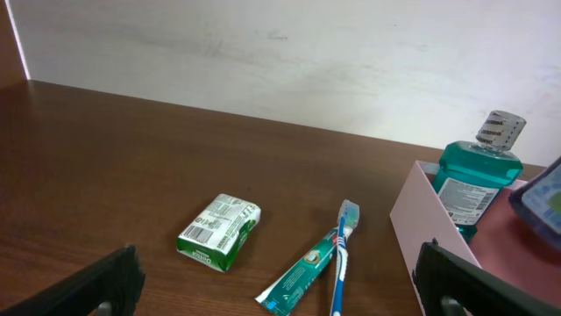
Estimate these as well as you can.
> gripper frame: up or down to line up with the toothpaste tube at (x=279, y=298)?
down
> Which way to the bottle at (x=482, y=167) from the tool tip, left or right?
right
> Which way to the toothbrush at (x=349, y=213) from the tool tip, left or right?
right
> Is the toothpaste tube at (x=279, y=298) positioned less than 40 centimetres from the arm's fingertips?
yes
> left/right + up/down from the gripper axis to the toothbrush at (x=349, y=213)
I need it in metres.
0.082 metres right, 0.137 metres down
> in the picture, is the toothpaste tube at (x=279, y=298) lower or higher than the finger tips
lower
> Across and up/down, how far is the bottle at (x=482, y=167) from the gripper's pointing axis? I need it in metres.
0.217 metres right, 0.069 metres down
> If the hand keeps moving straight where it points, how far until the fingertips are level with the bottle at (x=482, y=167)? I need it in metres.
approximately 0.198 metres
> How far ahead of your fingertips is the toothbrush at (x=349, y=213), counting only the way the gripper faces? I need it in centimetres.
approximately 20.7 centimetres
